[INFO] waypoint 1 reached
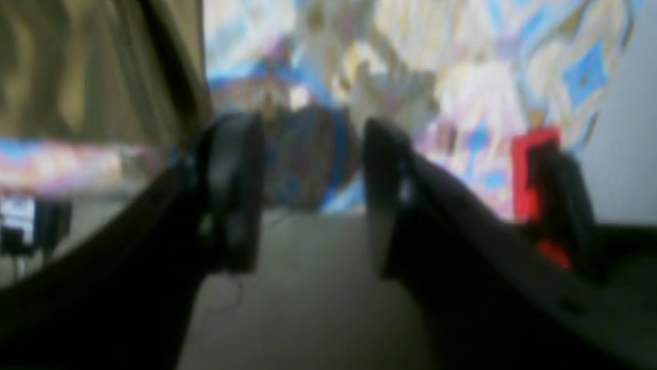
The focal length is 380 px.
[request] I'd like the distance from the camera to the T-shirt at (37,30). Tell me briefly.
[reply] Around 14.0 cm.
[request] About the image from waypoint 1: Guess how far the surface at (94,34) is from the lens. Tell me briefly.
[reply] Looks like 14.7 cm.
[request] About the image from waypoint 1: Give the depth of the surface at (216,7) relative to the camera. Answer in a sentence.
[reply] I'd estimate 15.8 cm.
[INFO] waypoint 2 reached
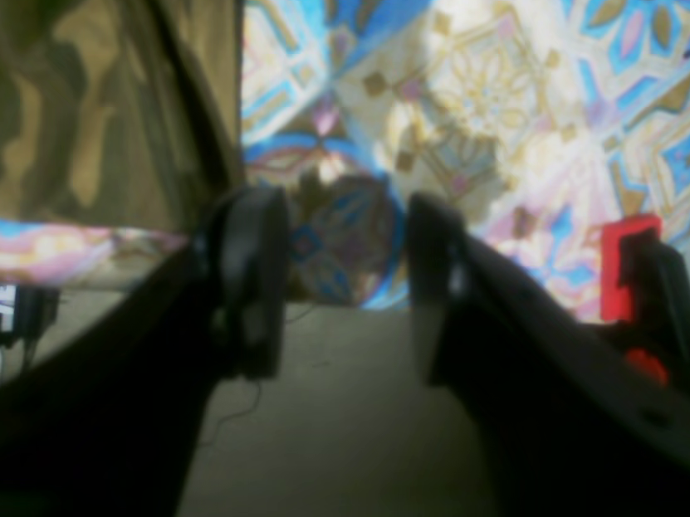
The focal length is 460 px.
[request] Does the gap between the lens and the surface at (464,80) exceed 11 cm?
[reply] Yes
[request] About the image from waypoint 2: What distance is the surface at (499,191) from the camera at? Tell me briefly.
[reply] Estimated at 19.8 cm.
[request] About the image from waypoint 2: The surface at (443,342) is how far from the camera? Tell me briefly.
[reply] Estimated at 9.4 cm.
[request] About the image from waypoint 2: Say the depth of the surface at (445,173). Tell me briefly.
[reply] Roughly 19.1 cm.
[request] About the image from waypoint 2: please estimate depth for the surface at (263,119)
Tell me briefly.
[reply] Close to 16.9 cm.
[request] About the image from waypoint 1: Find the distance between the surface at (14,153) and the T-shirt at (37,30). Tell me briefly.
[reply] Best guess: 5.0 cm.
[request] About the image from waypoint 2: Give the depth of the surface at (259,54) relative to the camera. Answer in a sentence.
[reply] That's 16.0 cm.
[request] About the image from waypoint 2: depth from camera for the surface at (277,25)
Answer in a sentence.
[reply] Its depth is about 15.8 cm.
